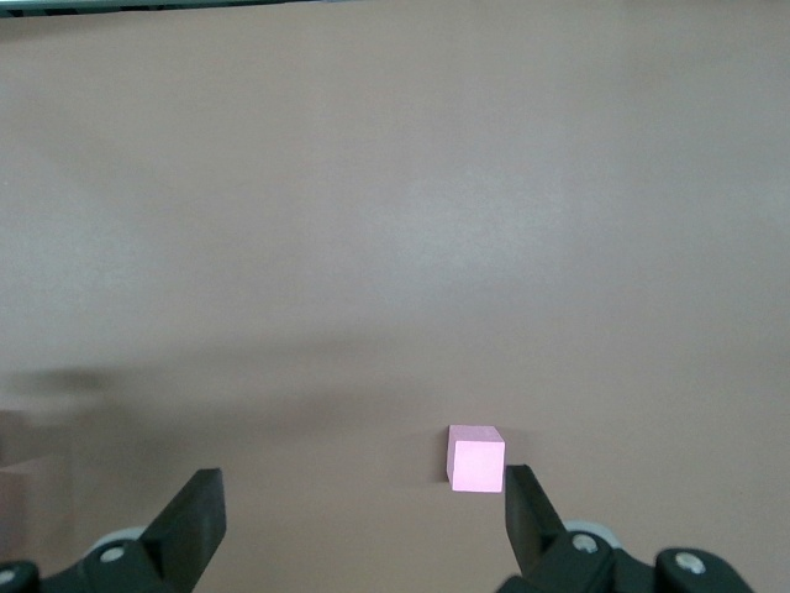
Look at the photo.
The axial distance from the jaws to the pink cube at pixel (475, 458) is 385 mm.
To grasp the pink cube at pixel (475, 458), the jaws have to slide right.
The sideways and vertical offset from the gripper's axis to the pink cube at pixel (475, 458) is 107 mm right and 177 mm down.
